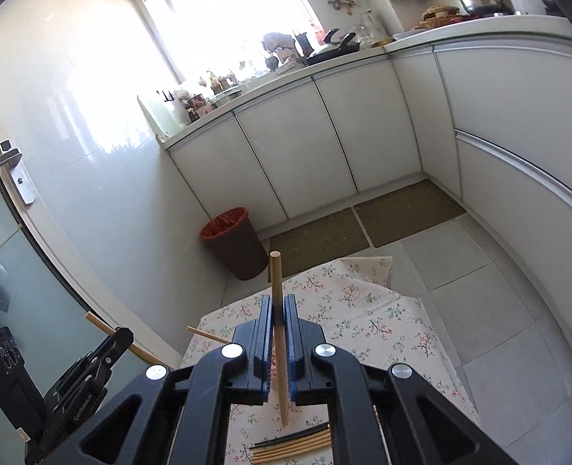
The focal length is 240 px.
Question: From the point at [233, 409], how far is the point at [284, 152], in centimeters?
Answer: Around 106.0 cm

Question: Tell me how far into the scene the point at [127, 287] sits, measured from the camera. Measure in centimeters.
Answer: Around 65.0 cm

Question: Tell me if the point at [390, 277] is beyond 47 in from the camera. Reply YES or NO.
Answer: NO

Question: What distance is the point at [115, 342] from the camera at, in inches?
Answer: Around 6.3 in

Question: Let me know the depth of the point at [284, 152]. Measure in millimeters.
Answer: Around 1143 mm

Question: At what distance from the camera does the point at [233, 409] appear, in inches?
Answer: Around 16.0 in

